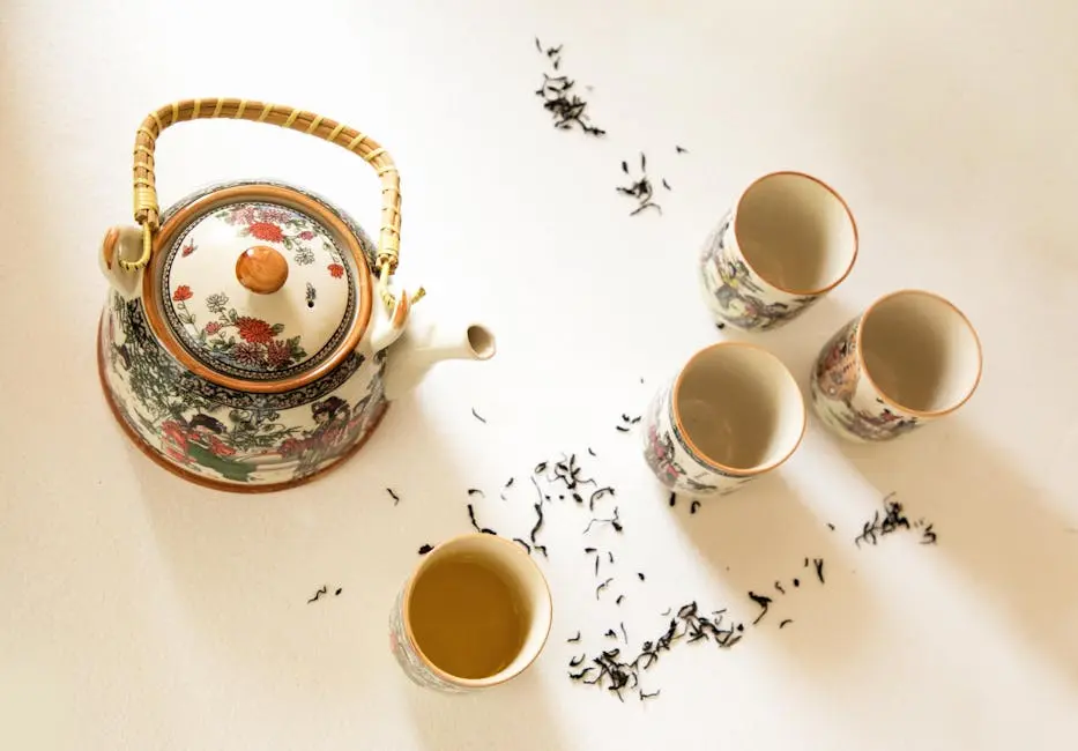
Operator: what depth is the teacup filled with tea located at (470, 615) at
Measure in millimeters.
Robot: 672 millimeters
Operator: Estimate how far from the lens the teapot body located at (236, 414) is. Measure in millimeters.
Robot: 603 millimeters
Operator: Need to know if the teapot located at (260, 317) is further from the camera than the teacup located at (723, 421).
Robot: no
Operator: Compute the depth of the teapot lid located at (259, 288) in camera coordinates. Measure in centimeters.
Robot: 57.0 centimeters
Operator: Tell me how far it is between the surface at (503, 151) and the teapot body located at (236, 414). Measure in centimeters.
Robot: 22.8 centimeters
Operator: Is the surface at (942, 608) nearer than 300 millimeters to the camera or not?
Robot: no
